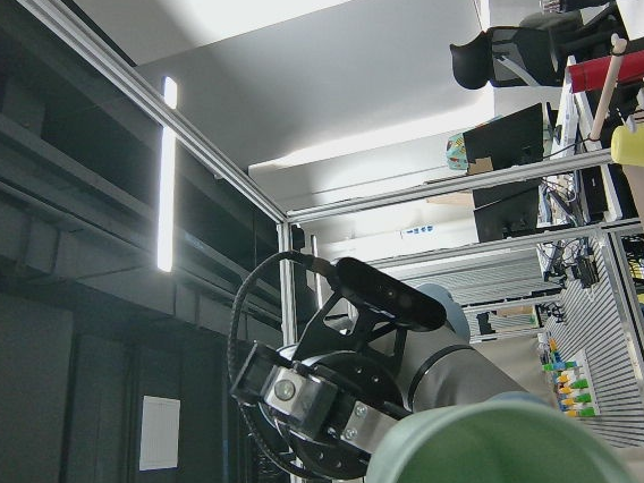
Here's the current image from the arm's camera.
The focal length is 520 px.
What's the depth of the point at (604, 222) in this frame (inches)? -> Roughly 77.7 inches.
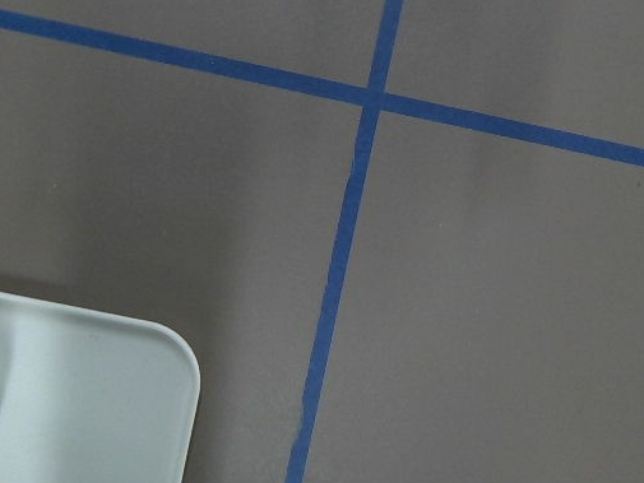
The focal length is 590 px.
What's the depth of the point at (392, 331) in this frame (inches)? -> Roughly 13.5 inches.
